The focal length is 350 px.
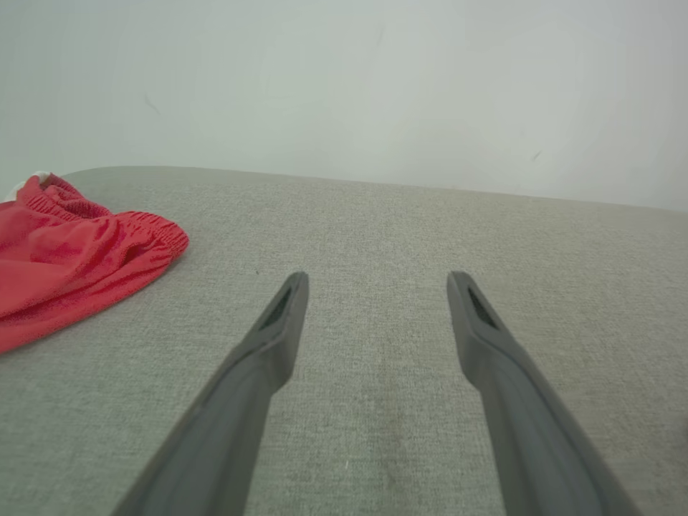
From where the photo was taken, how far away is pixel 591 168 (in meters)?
0.50

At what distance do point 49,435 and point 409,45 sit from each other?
48.7 centimetres

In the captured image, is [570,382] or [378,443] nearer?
[378,443]

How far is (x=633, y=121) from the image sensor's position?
0.46 meters

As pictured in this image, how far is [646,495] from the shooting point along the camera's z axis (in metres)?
0.13

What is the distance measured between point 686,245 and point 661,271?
0.284 feet

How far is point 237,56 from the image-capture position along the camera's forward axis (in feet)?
1.47

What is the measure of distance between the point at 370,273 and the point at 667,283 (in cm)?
22.7

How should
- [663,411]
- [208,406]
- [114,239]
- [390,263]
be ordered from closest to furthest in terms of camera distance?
[208,406]
[663,411]
[114,239]
[390,263]

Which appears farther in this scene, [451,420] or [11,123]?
[11,123]

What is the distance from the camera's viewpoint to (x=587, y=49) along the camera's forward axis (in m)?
0.42

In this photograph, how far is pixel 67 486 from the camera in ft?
0.45

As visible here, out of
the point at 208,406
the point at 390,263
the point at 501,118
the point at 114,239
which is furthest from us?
the point at 501,118

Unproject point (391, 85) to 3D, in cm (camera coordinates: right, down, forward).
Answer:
(6.3, -23.0, 45.7)

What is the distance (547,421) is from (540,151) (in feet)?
1.76

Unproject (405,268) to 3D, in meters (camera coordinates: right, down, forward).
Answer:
(0.042, 0.007, 0.240)

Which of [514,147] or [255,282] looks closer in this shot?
[255,282]

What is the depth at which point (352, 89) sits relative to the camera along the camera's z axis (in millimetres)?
463

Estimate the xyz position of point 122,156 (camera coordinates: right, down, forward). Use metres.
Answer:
(-0.323, -0.148, 0.526)

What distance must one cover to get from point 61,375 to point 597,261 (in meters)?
0.34

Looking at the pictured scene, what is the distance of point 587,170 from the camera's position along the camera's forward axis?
19.93 inches

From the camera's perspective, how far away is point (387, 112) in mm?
477

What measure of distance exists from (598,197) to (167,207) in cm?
60.4
